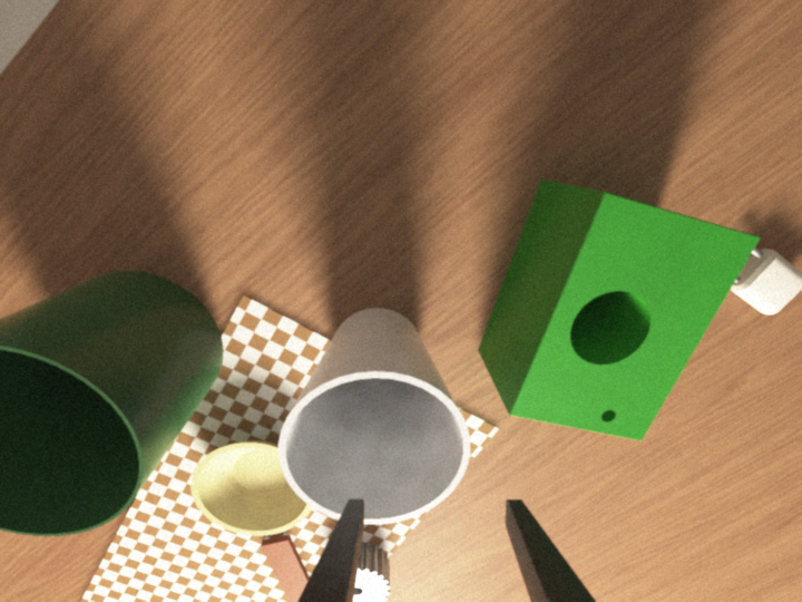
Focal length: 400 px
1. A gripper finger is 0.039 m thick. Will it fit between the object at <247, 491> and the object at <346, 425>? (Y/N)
Y
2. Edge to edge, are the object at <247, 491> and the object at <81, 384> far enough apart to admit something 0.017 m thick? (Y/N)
Y
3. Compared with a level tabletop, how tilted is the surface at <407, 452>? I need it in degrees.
82°
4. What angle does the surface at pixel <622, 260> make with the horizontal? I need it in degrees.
0°
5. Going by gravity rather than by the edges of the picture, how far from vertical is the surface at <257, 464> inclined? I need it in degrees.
90°
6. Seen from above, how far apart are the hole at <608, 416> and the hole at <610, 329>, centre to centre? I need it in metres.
0.052 m
